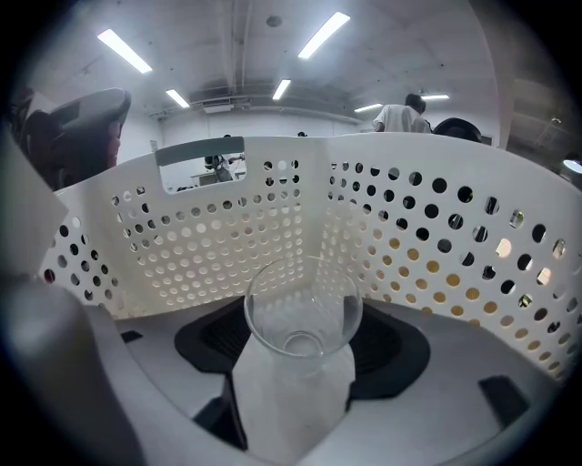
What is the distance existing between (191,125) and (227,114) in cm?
135.3

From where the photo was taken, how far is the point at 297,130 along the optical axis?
469.7 centimetres

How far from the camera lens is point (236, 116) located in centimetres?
386.2

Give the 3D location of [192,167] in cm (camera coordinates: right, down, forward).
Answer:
(-338.1, -211.6, 371.0)

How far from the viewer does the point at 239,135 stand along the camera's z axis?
13.698 feet

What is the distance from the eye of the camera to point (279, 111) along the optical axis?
4.201 metres

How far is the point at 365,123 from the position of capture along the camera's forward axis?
482.2 cm

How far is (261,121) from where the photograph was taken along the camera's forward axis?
4196 millimetres

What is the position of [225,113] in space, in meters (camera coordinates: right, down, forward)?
(-2.449, -4.142, 3.675)

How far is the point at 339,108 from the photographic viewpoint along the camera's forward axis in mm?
4347

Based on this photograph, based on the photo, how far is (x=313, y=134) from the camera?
4907mm

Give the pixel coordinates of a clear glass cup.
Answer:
(303, 313)
